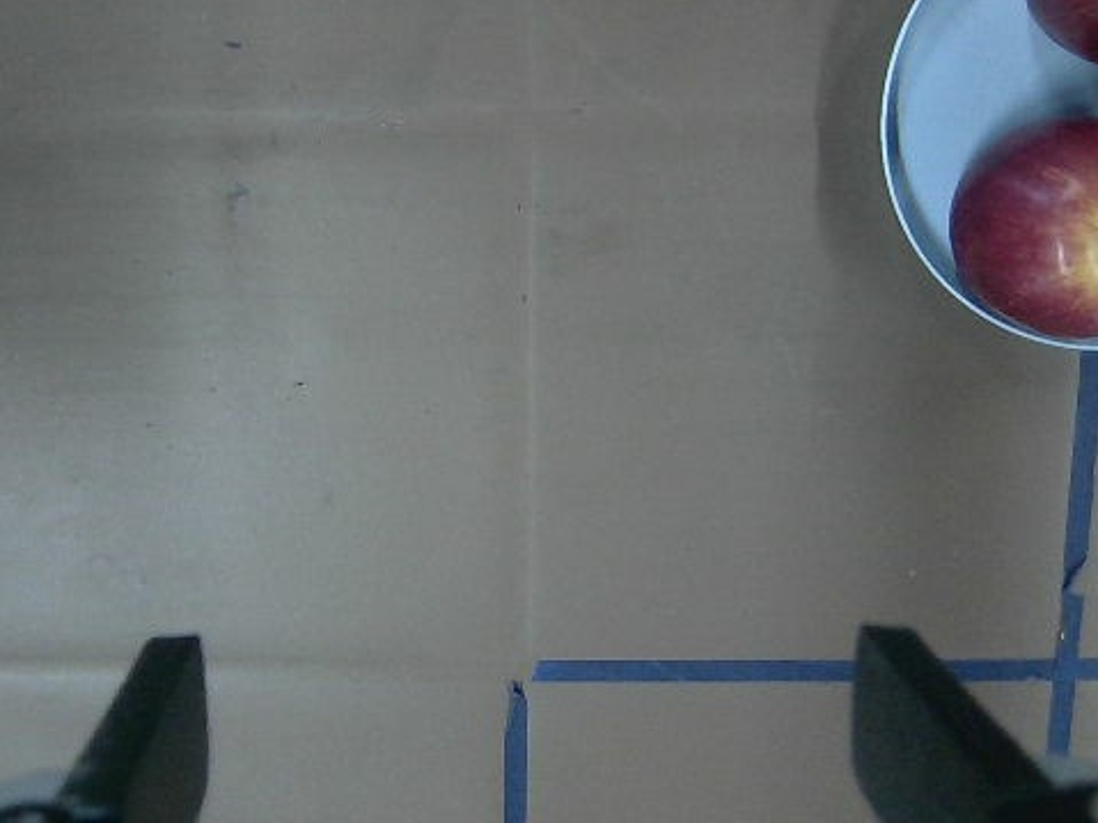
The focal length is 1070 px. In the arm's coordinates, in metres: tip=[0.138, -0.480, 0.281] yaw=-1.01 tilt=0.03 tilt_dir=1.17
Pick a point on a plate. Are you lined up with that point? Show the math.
Plate: pixel (977, 72)
Where the gripper would land: (492, 360)
Gap right in the image ~ 0.193 m
Gap up in the image ~ 0.112 m
Image right, in the arm's axes = (cos(yaw), sin(yaw)) = (cos(-1.01), sin(-1.01)) = (0.532, -0.847)
Image up, in the arm's axes = (-sin(yaw), cos(yaw)) = (0.847, 0.532)
Move = gap right * image right + gap up * image up = 0.193 * (0.532, -0.847) + 0.112 * (0.847, 0.532) = (0.198, -0.104) m
Goal = tip + move = (0.138, -0.480) + (0.198, -0.104) = (0.336, -0.584) m
Distance to move = sqrt(0.198**2 + (-0.104)**2) = 0.224 m
Lined up (within 0.02 m)? 0.224 >= 0.02, so no
